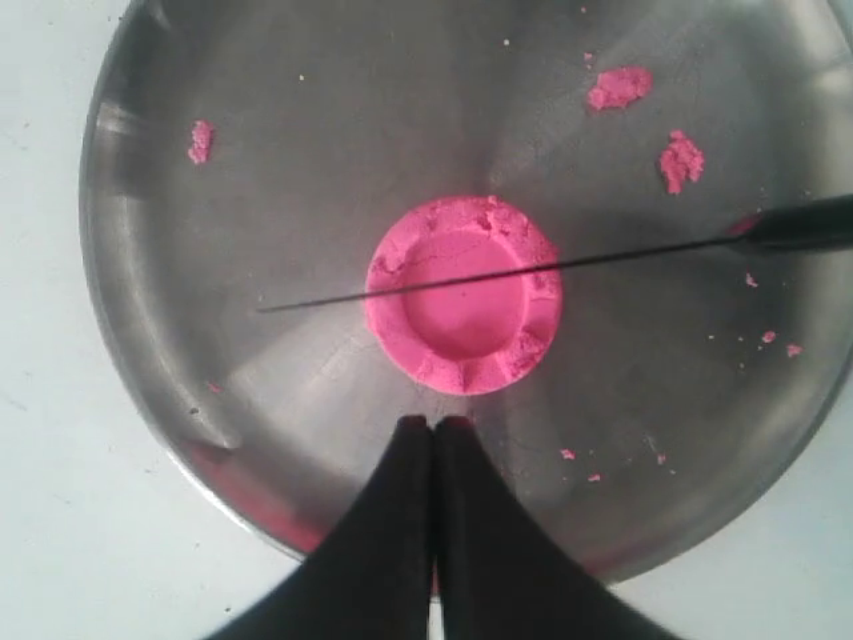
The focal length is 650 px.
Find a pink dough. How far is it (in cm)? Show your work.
Pixel: (464, 294)
Edge pixels: (394, 224), (536, 366)
Span in pixels = sqrt((536 - 394)^2 + (366 - 224)^2) = 201 px
Real span ≈ 6.2 cm
Distance = focal length * real span / span in pixels = 650 * 6.2 / 201 = 20.0 cm
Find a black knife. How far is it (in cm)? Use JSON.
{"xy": [533, 266], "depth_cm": 20.0}
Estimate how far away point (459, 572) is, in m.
0.072
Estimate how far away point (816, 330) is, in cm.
21.8
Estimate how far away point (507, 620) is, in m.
0.061
